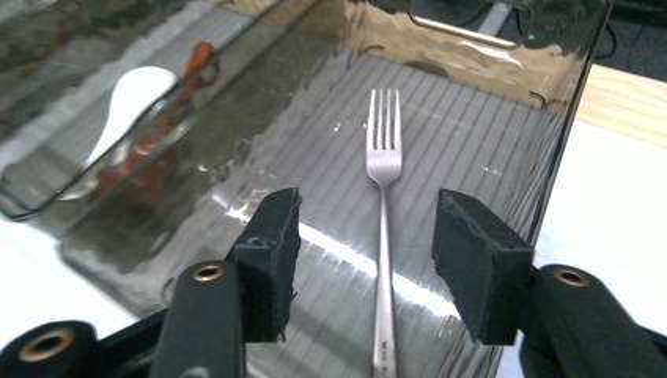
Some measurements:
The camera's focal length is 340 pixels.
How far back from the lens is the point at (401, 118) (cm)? It's 25.1 centimetres away.
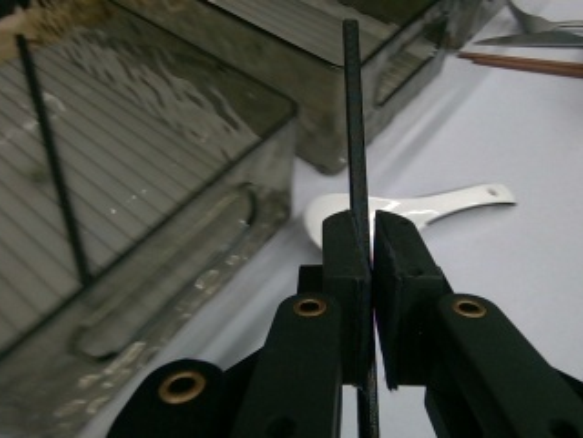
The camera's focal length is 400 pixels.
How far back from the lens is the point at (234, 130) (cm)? It's 21.6 centimetres away.
